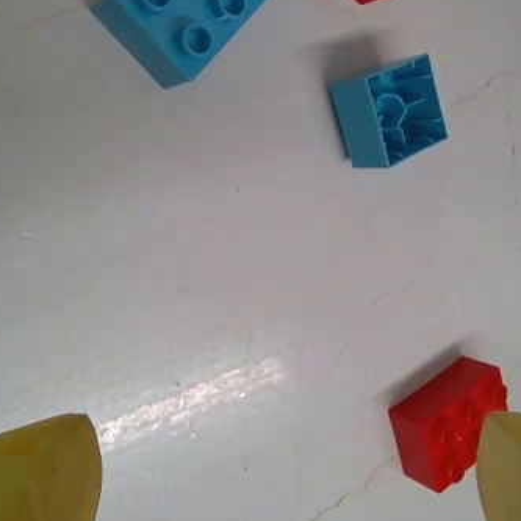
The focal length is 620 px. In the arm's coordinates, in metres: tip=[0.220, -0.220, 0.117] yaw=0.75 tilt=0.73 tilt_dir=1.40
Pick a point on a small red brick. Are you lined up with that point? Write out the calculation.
Small red brick: at (448, 424)
Spot straight below the gripper: (83, 330)
Error right in the image ≈ 0.134 m
Error up in the image ≈ -0.051 m
Image right, in the arm's axes = (cos(yaw), sin(yaw)) = (cos(0.75), sin(0.75)) = (0.732, 0.682)
Image up, in the arm's axes = (-sin(yaw), cos(yaw)) = (-0.682, 0.732)
Move = error right · image right + error up · image up = 0.134 · (0.732, 0.682) + (-0.051) · (-0.682, 0.732) = (0.133, 0.054) m
Goal = tip + move = (0.220, -0.220) + (0.133, 0.054) = (0.353, -0.166) m
Distance to move = √(0.133² + 0.054²) = 0.144 m
Lined up (within 0.02 m)? 0.144 ≥ 0.02, so no
